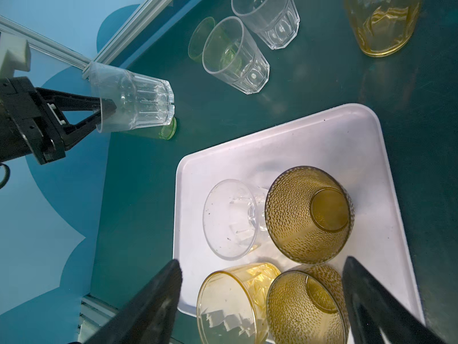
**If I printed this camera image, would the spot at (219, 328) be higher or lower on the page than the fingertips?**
lower

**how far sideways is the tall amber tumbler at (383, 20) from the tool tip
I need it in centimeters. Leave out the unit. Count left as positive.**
-12.9

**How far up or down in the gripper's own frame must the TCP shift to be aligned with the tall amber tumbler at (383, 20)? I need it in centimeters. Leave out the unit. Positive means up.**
12.2

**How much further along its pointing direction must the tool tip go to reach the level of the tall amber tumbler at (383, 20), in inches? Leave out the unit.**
6.9

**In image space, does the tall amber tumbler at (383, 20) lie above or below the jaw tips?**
above

